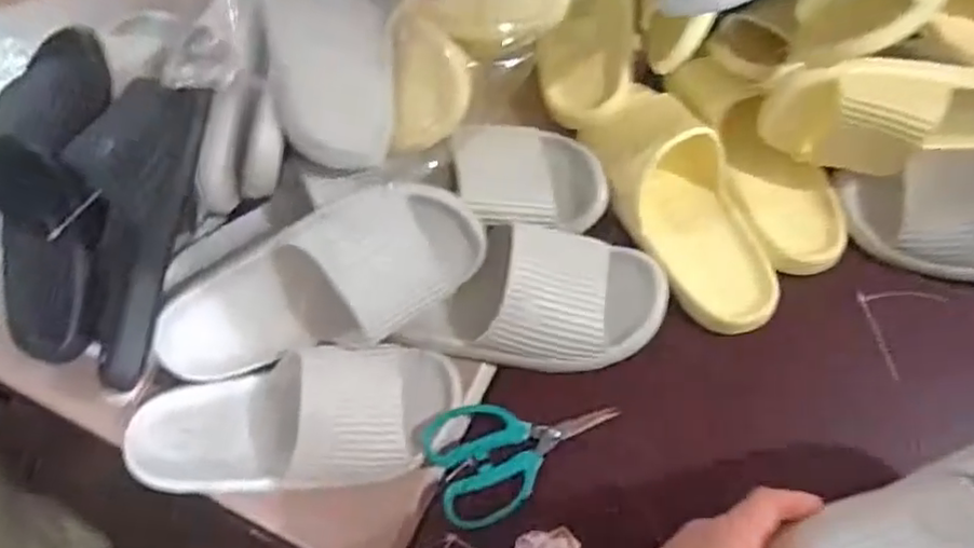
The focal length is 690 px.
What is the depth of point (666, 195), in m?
0.56
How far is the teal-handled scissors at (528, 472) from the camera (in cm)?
54.0
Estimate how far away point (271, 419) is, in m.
0.49
